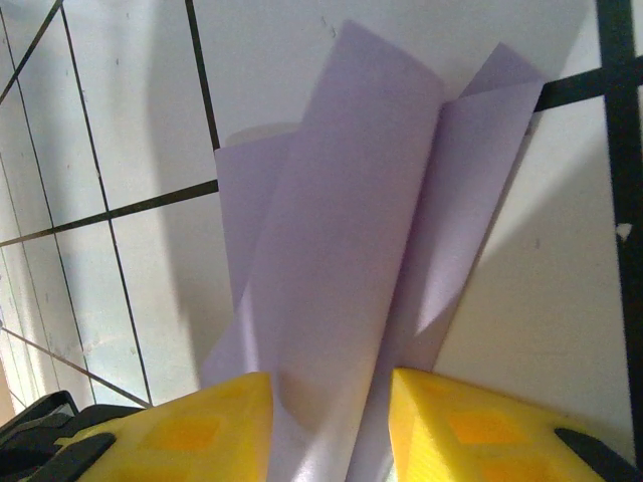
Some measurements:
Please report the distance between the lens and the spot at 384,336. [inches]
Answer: 3.5 inches.
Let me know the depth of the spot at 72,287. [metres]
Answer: 0.254 metres.
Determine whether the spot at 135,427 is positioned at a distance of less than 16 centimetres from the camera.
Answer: Yes.
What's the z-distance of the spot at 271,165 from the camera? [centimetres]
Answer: 10.7 centimetres.
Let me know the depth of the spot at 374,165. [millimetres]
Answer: 83 millimetres.
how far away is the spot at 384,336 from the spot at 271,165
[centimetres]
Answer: 5.3 centimetres.
